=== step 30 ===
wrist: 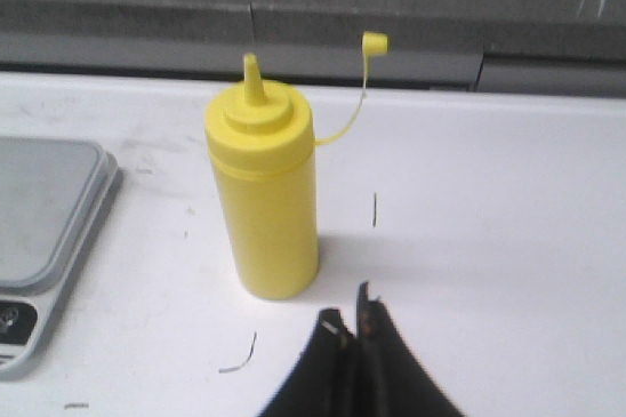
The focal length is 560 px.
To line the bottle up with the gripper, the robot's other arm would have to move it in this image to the right.
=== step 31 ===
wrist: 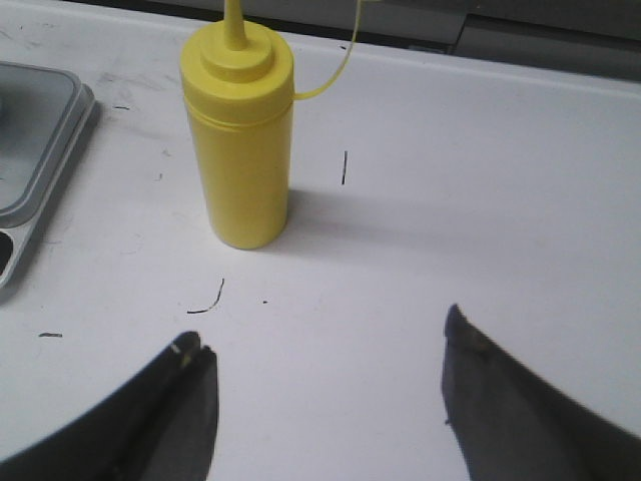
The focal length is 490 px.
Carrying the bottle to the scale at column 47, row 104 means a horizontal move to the left in the frame.
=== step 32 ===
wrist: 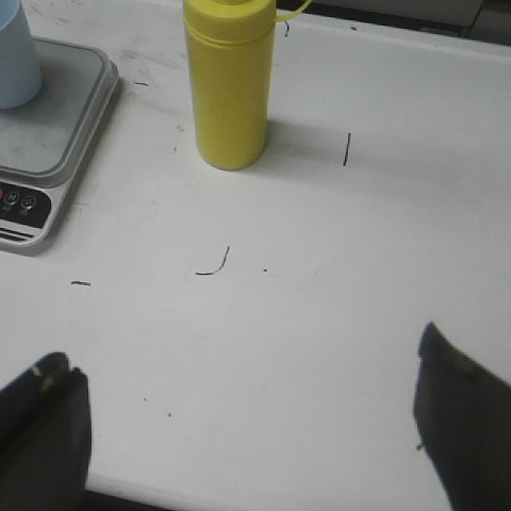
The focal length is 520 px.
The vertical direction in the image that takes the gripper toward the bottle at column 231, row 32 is up.
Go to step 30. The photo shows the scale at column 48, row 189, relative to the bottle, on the left.
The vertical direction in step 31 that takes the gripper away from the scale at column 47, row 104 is down.
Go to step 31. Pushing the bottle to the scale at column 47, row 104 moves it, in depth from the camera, farther
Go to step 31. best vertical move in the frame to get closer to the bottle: up
